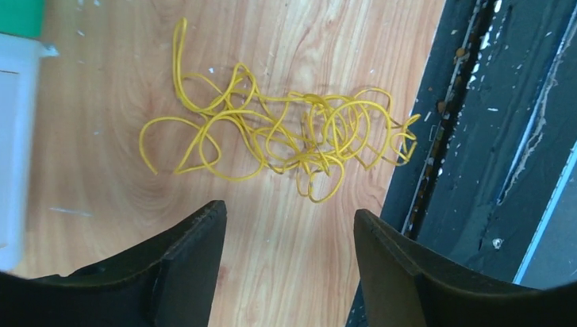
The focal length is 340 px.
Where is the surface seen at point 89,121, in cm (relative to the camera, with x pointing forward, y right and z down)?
(19.8, -11.5, -2.4)

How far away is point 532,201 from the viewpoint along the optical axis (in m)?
0.29

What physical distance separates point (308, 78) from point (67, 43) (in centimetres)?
13.6

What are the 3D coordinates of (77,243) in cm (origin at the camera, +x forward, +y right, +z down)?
(21.8, -13.5, 5.1)

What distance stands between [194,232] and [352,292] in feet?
0.69

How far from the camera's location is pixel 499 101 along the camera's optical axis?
0.837 feet

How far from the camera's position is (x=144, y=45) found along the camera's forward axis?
0.630 feet

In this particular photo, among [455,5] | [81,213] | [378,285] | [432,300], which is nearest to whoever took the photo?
[432,300]

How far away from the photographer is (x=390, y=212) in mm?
277

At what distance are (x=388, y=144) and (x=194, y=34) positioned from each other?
147 mm

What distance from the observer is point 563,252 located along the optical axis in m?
0.32

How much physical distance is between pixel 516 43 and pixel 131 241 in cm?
30.2

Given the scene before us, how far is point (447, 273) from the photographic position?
0.08 metres

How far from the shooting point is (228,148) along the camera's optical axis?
22.0cm

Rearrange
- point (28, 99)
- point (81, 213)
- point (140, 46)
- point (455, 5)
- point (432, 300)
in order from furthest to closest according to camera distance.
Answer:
point (455, 5)
point (81, 213)
point (140, 46)
point (28, 99)
point (432, 300)

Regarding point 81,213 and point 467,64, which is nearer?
point 81,213

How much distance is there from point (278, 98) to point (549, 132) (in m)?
0.22

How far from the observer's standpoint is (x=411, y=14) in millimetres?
220

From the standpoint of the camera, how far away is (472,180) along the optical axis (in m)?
0.27

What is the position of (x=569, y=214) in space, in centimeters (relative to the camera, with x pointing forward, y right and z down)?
(30.4, 25.4, 4.6)

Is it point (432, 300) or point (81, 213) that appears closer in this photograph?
point (432, 300)

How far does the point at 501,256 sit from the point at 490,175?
0.271 feet

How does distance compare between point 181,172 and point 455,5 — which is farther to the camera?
point 455,5
